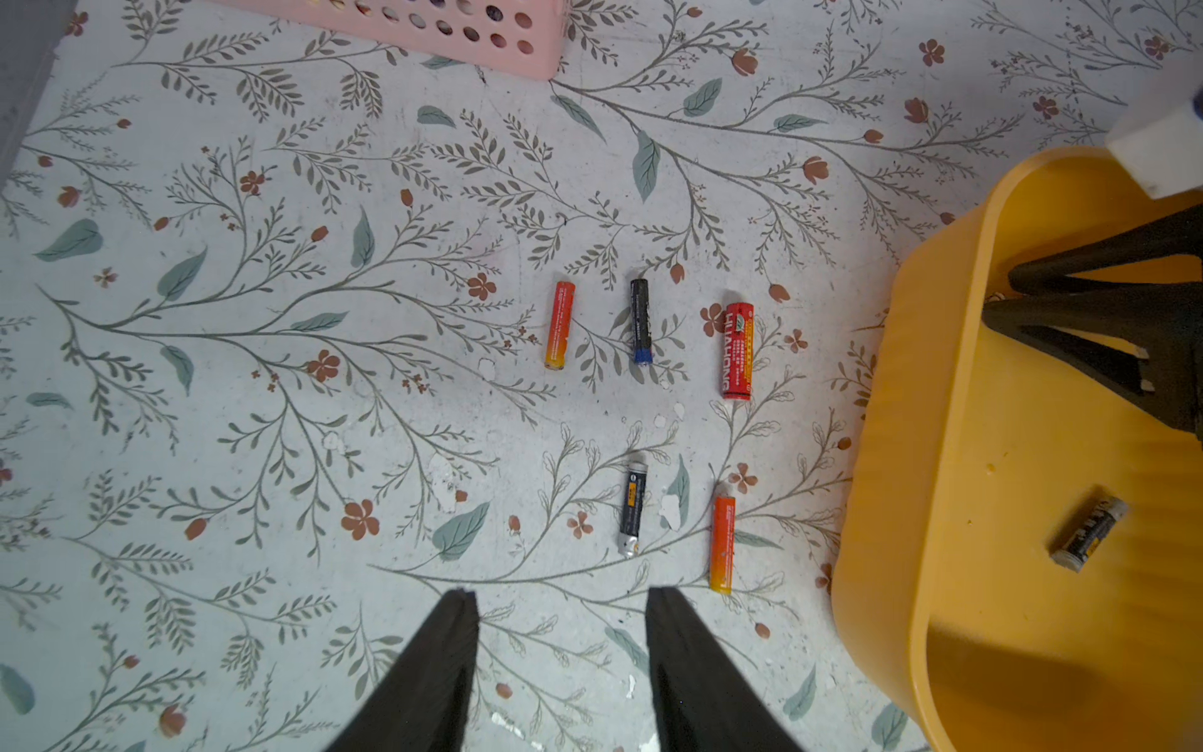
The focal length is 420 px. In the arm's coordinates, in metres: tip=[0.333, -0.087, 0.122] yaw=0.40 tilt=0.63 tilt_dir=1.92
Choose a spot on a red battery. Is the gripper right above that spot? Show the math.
Red battery: pixel (737, 349)
Going straight down, the gripper lands at: (565, 519)
Error right in the image ≈ 0.089 m
Error up in the image ≈ 0.081 m
Image right, in the arm's axes = (cos(yaw), sin(yaw)) = (cos(0.40), sin(0.40)) = (0.921, 0.389)
Image up, in the arm's axes = (-sin(yaw), cos(yaw)) = (-0.389, 0.921)
Move = error right * image right + error up * image up = 0.089 * (0.921, 0.389) + 0.081 * (-0.389, 0.921) = (0.050, 0.109) m
New position = tip + move = (0.333, -0.087) + (0.050, 0.109) = (0.383, 0.022) m
Length of the move = sqrt(0.050^2 + 0.109^2) = 0.120 m
Lined up (within 0.02 m)? 0.120 >= 0.02, so no
